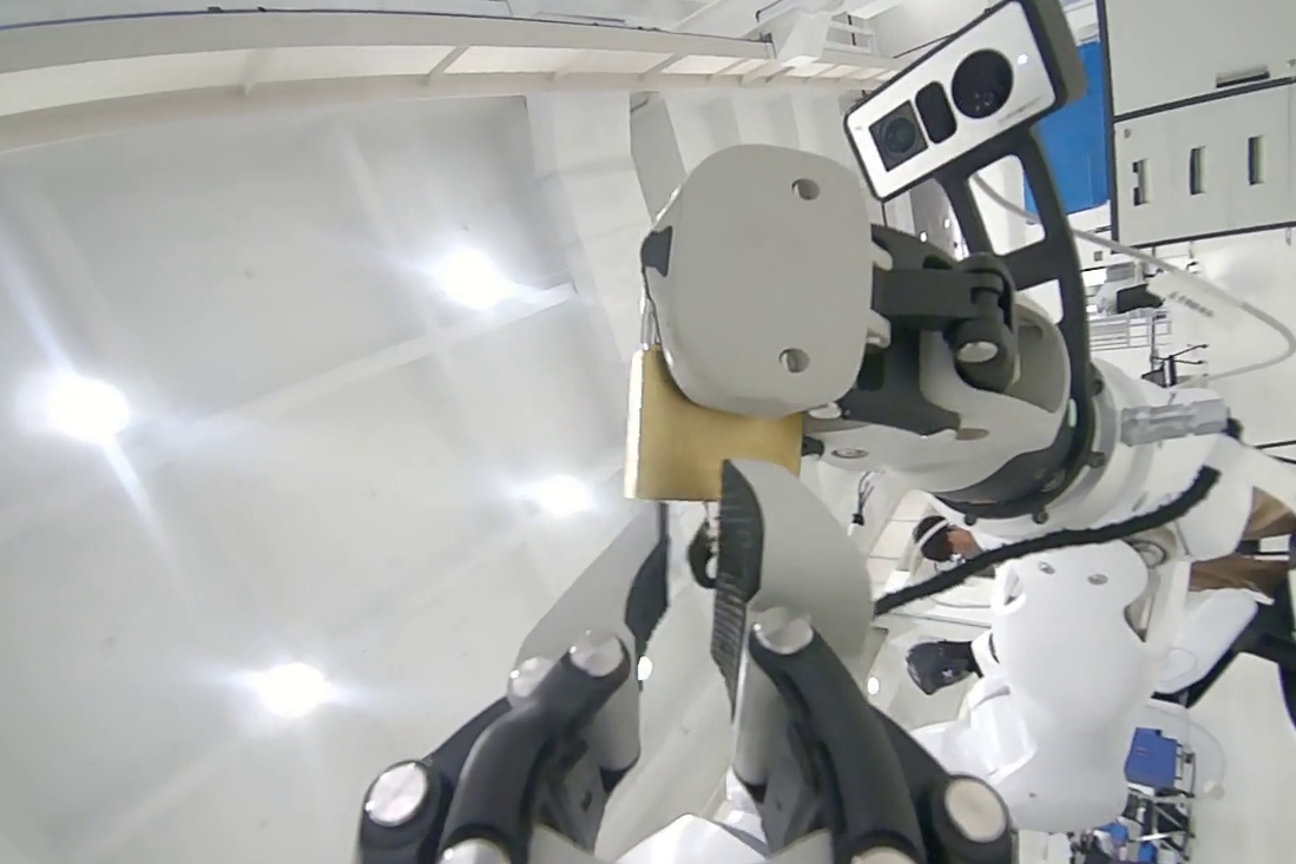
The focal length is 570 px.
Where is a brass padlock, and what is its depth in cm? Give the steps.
Position in the image: (679, 441)
Edges: (629, 421), (801, 430)
Size in the image = sqrt((801 - 629)**2 + (430 - 421)**2) = 172 px
Physical size ~ 3.9 cm
Distance = focal length * physical size / size in the image = 570 * 3.9 / 172 = 12.9 cm
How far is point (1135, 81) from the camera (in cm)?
119.4
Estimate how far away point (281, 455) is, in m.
2.81
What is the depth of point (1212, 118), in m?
1.14
